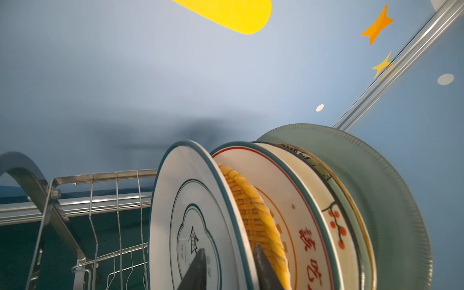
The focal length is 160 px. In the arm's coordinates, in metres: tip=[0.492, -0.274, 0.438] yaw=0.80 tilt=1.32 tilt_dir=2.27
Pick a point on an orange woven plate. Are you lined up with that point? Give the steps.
Orange woven plate: at (253, 216)
Spot straight below the gripper: (227, 254)
Gap right in the image ≈ 0.020 m
Gap up in the image ≈ 0.025 m
Image right, in the arm's axes = (cos(yaw), sin(yaw)) = (cos(0.80), sin(0.80)) = (0.697, 0.717)
Image up, in the arm's axes = (-sin(yaw), cos(yaw)) = (-0.717, 0.697)
Move = gap right × image right + gap up × image up = 0.020 × (0.697, 0.717) + 0.025 × (-0.717, 0.697) = (-0.004, 0.032) m
New position = tip + move = (0.492, -0.274) + (-0.004, 0.032) = (0.488, -0.242) m
Length of the move = √((-0.004)² + 0.032²) = 0.032 m
Lined up (within 0.02 m)? 0.032 ≥ 0.02, so no
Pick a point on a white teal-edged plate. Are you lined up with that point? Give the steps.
White teal-edged plate: at (180, 195)
Spot straight below the gripper: (227, 254)
Gap right in the image ≈ -0.031 m
Gap up in the image ≈ 0.062 m
Image right, in the arm's axes = (cos(yaw), sin(yaw)) = (cos(0.80), sin(0.80)) = (0.697, 0.717)
Image up, in the arm's axes = (-sin(yaw), cos(yaw)) = (-0.717, 0.697)
Move = gap right × image right + gap up × image up = -0.031 × (0.697, 0.717) + 0.062 × (-0.717, 0.697) = (-0.066, 0.021) m
New position = tip + move = (0.492, -0.274) + (-0.066, 0.021) = (0.426, -0.253) m
Length of the move = √((-0.066)² + 0.021²) = 0.069 m
Lined up (within 0.02 m)? 0.069 ≥ 0.02, so no
